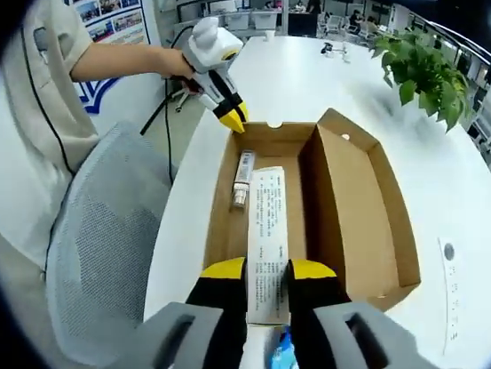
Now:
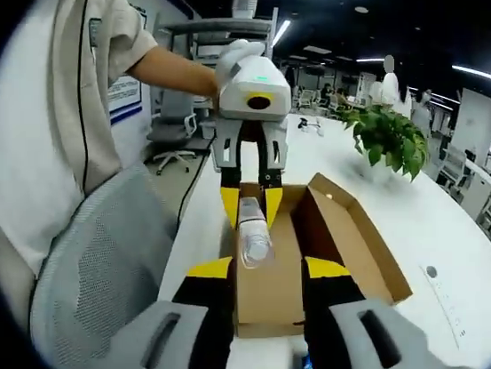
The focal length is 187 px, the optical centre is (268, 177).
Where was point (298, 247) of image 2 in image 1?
[301, 197]
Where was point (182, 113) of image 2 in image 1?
hidden
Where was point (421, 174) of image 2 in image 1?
[457, 126]
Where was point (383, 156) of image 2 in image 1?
[416, 95]
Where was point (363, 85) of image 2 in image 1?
[396, 16]
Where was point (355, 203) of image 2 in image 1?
[378, 147]
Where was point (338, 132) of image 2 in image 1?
[365, 59]
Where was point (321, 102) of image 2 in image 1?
[351, 29]
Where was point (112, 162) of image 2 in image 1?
[92, 130]
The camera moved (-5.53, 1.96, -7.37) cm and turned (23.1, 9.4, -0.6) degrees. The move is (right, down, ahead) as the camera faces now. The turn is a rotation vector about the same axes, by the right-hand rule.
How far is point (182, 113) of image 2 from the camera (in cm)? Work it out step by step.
In image 1: hidden, so can't triangulate
Depth by eye ≈ 192.9 cm
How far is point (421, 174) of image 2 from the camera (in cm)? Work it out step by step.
In image 1: (457, 126)
Lens distortion: too large to triangulate
Depth by eye ≈ 82.2 cm
